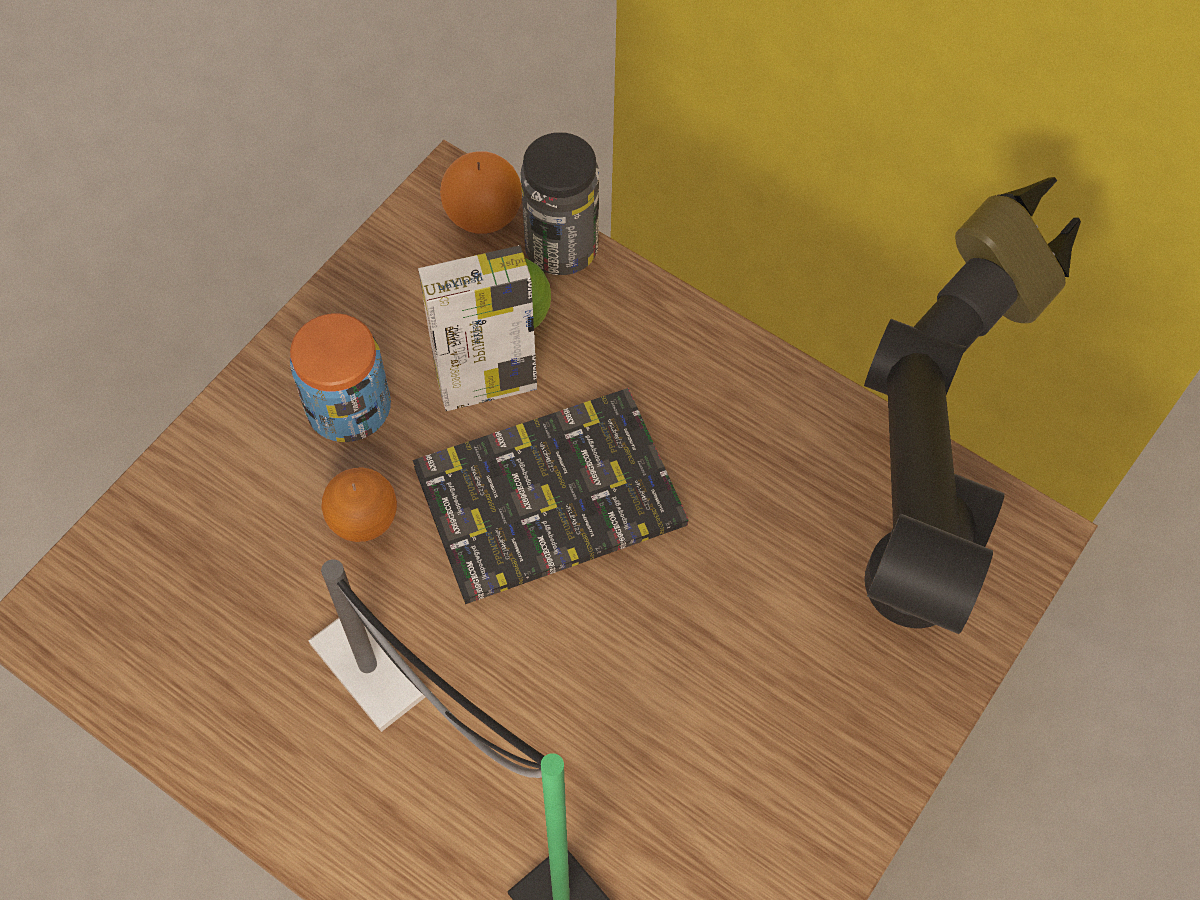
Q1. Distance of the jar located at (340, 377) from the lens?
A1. 136 cm, roughly.

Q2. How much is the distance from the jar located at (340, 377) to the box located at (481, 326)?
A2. Somewhere around 13 cm.

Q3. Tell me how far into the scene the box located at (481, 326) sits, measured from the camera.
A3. The depth is 136 cm.

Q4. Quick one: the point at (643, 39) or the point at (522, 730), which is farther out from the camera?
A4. The point at (643, 39) is the farther one.

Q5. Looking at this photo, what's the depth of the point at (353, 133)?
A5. The depth is 275 cm.

